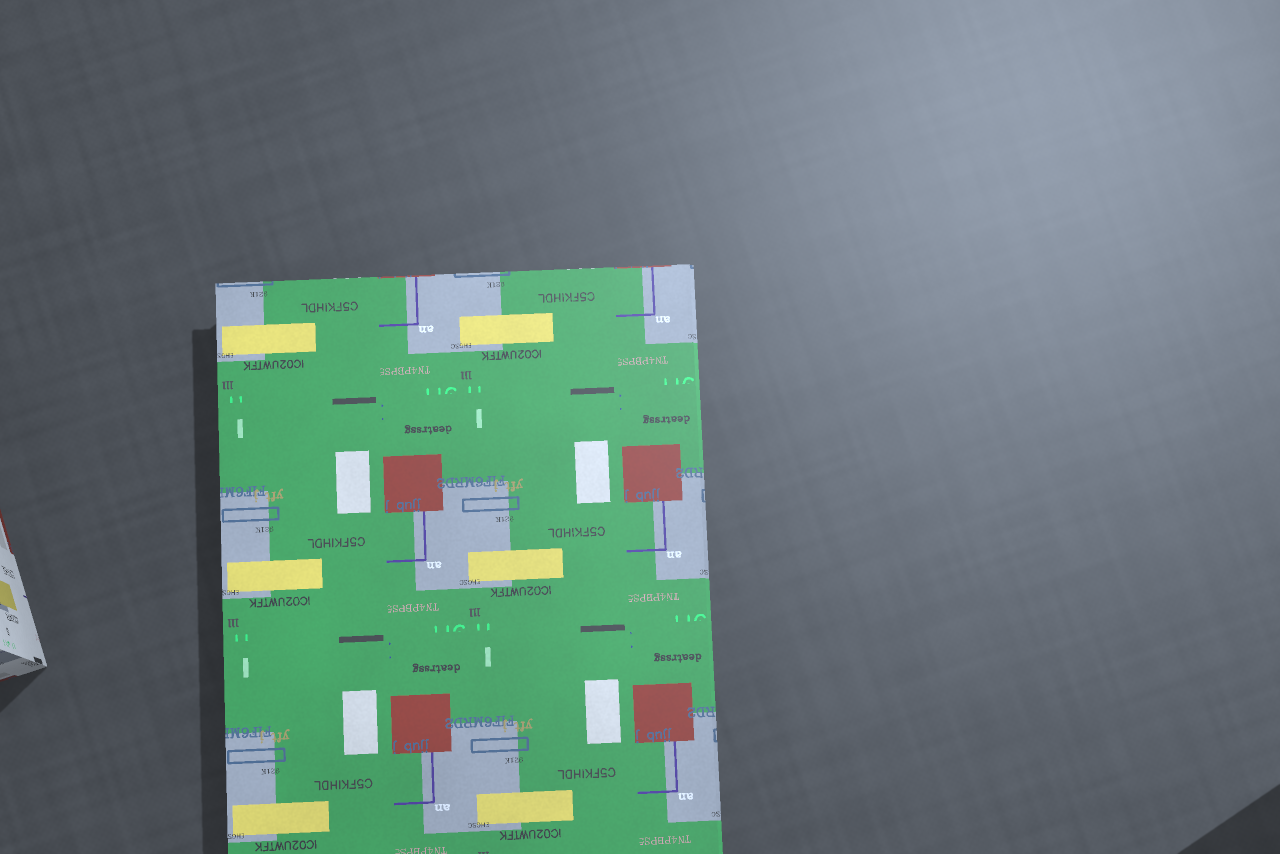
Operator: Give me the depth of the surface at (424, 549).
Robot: About 681 mm.
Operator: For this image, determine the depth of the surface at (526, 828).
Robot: About 670 mm.
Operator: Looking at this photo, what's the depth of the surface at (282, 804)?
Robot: About 670 mm.
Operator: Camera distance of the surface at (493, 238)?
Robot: About 717 mm.
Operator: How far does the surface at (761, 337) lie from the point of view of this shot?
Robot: About 714 mm.
